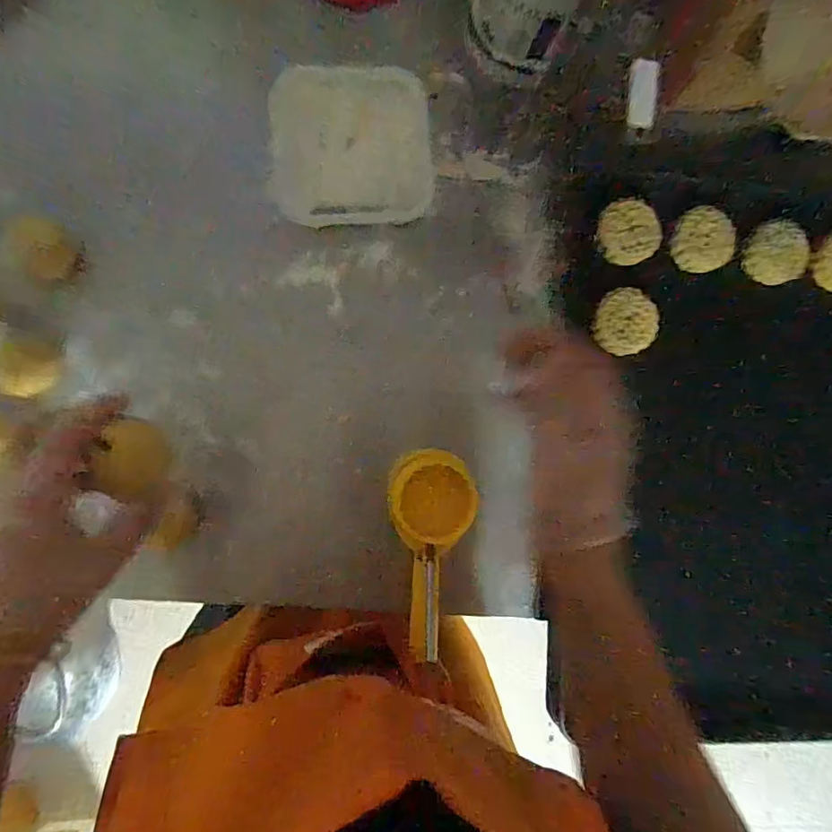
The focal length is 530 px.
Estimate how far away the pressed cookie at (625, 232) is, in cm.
56.0
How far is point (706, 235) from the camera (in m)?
0.57
